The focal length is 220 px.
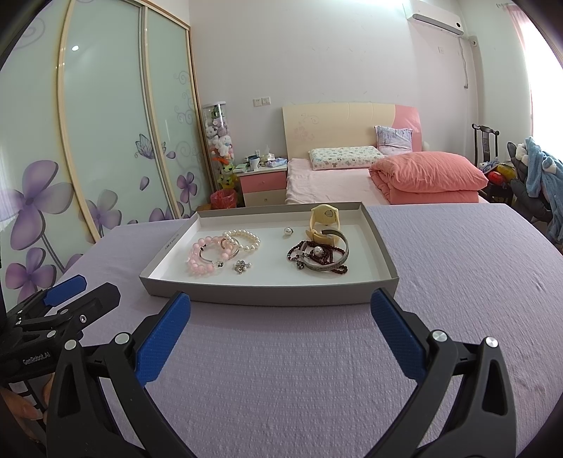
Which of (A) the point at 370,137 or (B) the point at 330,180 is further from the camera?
(A) the point at 370,137

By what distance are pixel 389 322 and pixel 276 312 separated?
164mm

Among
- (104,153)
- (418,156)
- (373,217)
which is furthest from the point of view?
(418,156)

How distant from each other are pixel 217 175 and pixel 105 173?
128.4 cm

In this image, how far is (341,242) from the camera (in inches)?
12.62

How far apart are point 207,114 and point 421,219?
2.125 meters

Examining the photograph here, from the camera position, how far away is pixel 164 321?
76mm

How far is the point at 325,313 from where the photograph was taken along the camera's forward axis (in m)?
0.215

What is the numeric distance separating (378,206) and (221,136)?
6.206 ft

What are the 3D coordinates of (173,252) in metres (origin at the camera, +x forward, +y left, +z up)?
(0.332, 0.180, -0.040)

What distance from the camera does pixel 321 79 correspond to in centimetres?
175.7

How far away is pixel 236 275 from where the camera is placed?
0.287 metres

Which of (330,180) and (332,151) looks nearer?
(330,180)

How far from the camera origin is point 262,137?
208.0 cm

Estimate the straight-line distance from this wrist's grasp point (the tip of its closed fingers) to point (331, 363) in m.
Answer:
0.100

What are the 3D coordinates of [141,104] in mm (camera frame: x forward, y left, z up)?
(1106, 984, 874)

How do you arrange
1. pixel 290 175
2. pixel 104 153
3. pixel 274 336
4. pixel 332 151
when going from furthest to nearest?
pixel 332 151, pixel 290 175, pixel 104 153, pixel 274 336

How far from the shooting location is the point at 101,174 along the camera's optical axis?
848 millimetres

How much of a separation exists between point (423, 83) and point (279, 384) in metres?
2.763

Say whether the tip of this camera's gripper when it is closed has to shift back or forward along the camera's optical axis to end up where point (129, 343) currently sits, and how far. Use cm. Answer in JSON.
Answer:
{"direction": "back", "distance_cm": 7.2}

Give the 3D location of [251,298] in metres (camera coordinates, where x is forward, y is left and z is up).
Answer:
(0.227, 0.033, -0.076)

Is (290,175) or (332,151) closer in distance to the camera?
(290,175)

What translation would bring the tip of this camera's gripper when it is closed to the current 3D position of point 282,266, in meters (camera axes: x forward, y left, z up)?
(0.163, -0.001, -0.015)

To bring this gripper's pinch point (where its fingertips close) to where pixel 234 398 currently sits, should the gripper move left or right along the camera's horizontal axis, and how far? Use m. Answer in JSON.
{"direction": "left", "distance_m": 0.041}

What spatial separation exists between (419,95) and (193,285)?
2664mm

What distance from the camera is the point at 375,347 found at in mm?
167

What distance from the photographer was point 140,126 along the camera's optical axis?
1.142 metres
